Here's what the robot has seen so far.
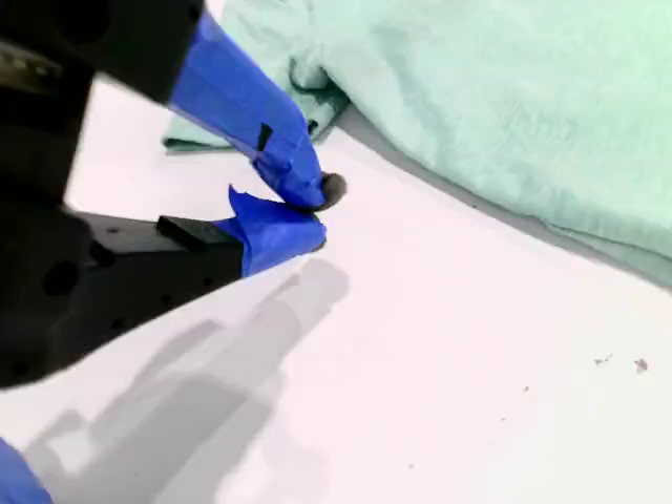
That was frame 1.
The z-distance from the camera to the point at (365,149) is 195 mm.
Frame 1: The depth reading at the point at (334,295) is 153 mm.
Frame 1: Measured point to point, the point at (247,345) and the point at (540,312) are 92 mm apart.
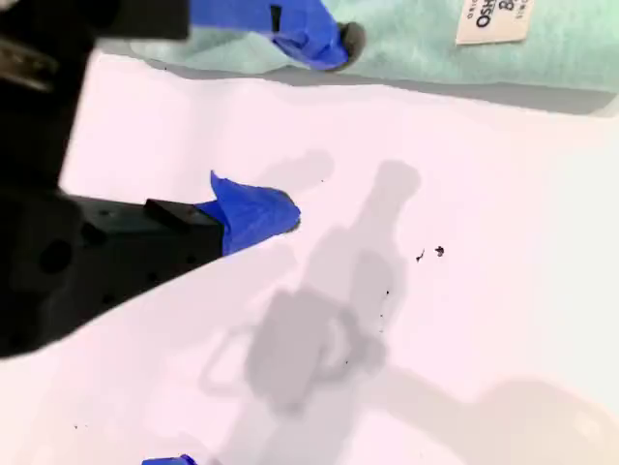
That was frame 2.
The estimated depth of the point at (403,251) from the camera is 165 mm.
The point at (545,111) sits 157 mm from the camera.
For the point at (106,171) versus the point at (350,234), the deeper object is the point at (106,171).
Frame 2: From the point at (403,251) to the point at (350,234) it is 24 mm.
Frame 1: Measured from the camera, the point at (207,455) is 127 mm away.
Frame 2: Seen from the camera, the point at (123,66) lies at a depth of 277 mm.
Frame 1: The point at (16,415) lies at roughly 148 mm from the camera.
